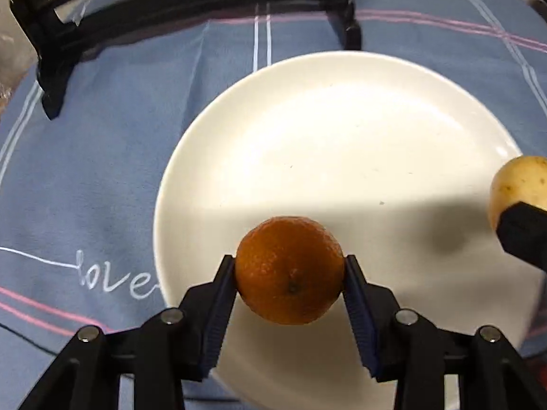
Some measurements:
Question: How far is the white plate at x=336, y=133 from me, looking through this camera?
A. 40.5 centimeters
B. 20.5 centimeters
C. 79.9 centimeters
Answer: B. 20.5 centimeters

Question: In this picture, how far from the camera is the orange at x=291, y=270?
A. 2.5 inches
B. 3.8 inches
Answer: B. 3.8 inches

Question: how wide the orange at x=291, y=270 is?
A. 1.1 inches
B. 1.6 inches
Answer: B. 1.6 inches

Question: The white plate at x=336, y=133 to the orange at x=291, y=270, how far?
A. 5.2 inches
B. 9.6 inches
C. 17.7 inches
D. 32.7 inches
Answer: A. 5.2 inches

